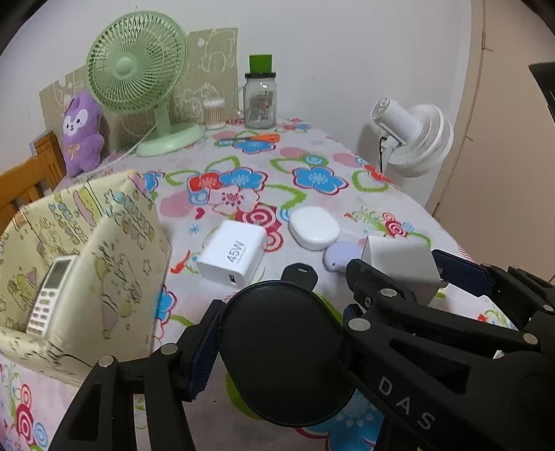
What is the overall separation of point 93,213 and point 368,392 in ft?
0.783

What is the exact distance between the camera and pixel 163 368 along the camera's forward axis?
5.8 cm

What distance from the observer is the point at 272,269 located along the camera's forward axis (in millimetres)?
206

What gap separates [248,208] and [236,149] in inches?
7.74

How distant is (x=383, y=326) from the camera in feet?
0.201

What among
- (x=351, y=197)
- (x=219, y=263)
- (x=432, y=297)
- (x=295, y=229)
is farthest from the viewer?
(x=351, y=197)

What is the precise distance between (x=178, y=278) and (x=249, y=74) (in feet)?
1.495

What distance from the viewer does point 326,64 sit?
572 millimetres

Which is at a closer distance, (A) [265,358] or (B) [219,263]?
(A) [265,358]

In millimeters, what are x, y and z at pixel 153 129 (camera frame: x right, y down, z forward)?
(-308, -245, 475)

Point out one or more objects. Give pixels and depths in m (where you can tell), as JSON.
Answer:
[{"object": "purple plush toy", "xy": [82, 131]}, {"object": "cotton swab tub", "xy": [214, 114], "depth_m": 0.508}, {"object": "white floor fan", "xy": [412, 135], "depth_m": 0.599}, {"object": "yellow patterned box", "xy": [106, 246], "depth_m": 0.107}, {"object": "green desk fan", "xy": [136, 68]}, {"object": "flowered tablecloth", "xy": [319, 153], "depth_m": 0.405}]

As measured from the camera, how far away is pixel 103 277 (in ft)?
0.323

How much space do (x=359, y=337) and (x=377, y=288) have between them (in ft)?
0.149

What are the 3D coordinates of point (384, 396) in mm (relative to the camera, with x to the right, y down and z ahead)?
(29, 46, 45)

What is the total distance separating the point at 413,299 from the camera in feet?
0.256

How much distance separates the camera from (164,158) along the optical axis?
409mm

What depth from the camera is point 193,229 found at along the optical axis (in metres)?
0.247

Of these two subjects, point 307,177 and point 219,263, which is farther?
point 307,177
